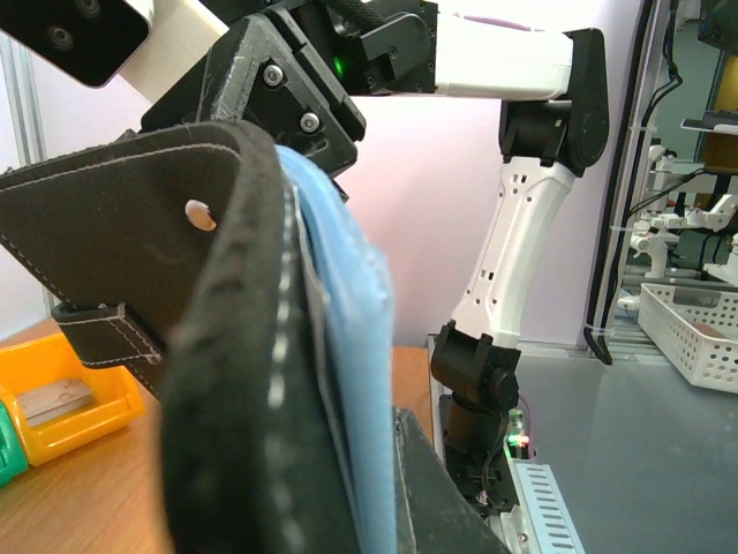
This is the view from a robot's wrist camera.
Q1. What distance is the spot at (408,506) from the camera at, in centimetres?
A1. 6.2cm

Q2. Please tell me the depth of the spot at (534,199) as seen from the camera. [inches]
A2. 17.4in

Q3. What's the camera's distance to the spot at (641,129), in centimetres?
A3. 67.3cm

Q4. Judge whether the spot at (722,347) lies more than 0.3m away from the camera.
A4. yes

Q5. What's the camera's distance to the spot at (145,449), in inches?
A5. 20.0in

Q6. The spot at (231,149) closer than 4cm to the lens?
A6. no

